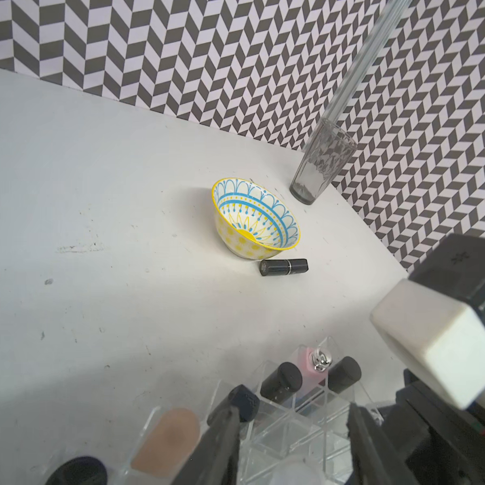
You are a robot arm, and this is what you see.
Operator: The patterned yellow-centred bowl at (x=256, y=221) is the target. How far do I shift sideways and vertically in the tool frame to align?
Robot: 3.9cm left and 4.3cm down
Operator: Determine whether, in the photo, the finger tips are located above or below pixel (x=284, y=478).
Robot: above
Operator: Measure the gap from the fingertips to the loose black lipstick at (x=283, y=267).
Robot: 27.3cm
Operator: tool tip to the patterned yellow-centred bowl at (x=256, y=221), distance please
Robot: 32.0cm
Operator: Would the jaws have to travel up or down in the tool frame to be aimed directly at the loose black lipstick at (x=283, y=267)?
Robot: down
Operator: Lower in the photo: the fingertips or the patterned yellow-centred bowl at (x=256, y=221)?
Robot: the fingertips
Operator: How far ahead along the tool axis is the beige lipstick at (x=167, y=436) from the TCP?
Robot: 1.6cm
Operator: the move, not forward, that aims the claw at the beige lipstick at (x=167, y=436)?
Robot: 5.5cm left and 3.7cm down
